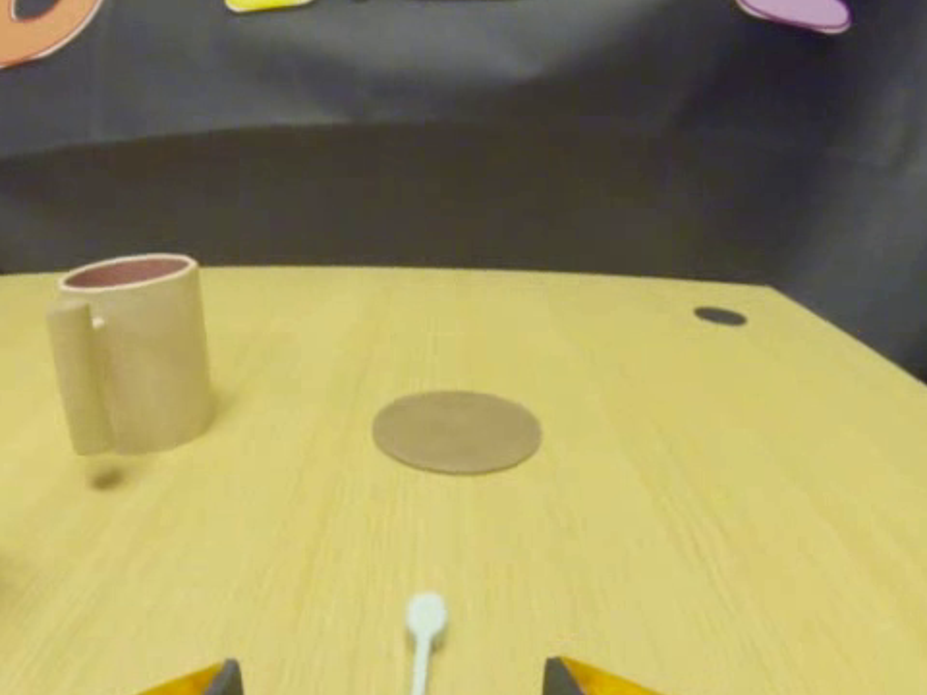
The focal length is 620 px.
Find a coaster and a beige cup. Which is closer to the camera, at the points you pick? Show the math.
Coaster: at (458, 433), depth ≈ 31.6 cm
Beige cup: at (132, 304), depth ≈ 26.8 cm
Depths: 26.8 < 31.6
Answer: beige cup
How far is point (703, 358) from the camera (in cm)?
41.8
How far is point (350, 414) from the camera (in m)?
0.338
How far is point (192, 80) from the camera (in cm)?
60.1
